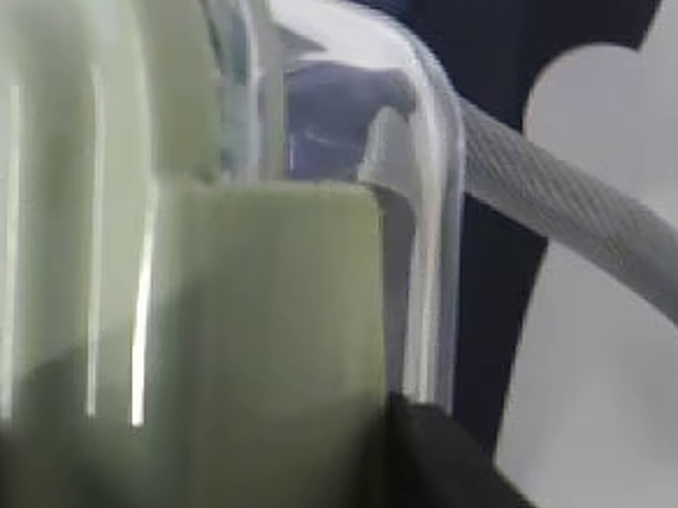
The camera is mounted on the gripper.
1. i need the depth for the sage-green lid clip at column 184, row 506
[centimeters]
9.7 centimeters
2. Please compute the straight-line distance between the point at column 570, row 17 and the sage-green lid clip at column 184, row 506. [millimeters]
233 millimeters
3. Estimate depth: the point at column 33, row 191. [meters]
0.104 meters
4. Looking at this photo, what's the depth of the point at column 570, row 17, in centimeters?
30.2 centimeters
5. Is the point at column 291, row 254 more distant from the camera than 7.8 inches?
nope
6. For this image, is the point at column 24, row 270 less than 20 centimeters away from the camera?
yep
